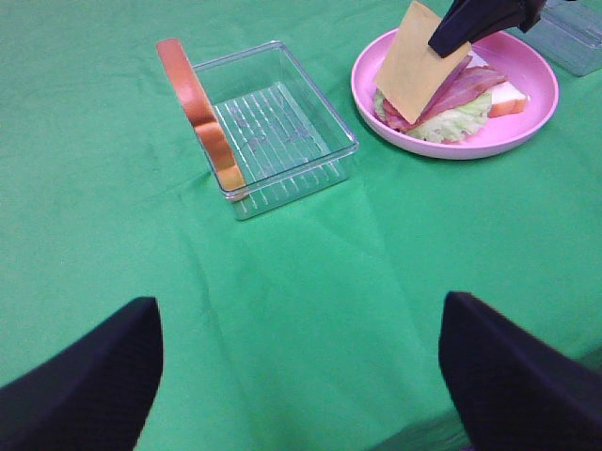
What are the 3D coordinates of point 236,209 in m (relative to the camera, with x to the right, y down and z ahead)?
(-0.059, 0.004, 0.437)

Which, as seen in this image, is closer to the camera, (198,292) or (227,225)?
(198,292)

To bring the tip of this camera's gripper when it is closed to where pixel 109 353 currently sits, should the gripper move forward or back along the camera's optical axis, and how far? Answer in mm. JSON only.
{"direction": "back", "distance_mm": 31}

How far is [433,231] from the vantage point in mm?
417

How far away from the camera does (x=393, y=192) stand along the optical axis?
0.446 m

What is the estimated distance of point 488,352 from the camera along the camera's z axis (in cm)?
9.5

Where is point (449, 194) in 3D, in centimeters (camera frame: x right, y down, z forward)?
(14.2, -1.0, 44.0)

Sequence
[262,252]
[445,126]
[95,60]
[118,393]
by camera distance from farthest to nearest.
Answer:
[95,60] → [445,126] → [262,252] → [118,393]

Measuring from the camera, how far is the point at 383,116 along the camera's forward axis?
48.2 centimetres

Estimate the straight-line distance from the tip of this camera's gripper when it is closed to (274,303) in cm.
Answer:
26.8

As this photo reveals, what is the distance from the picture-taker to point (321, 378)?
0.345 m

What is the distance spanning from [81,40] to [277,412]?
1.840 ft

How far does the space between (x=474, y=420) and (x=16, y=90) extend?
2.126ft

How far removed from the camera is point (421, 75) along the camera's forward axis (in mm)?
437

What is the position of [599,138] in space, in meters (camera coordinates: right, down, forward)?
(0.301, -0.067, 0.471)

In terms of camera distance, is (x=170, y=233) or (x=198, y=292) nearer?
(x=198, y=292)

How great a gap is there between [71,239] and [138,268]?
3.12 inches

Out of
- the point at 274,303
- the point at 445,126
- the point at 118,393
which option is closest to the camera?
the point at 118,393

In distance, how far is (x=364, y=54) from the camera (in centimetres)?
53.2

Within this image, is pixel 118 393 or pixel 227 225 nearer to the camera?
pixel 118 393

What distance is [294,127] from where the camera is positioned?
50.8cm

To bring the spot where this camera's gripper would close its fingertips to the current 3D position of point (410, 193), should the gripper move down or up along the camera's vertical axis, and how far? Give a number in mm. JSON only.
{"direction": "up", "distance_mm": 43}

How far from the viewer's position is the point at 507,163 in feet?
1.506

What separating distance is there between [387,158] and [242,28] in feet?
0.996

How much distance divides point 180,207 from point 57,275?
0.121 meters

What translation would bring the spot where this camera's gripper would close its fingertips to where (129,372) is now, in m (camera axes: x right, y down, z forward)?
(-0.036, 0.004, -0.021)

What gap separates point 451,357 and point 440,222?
32.2cm
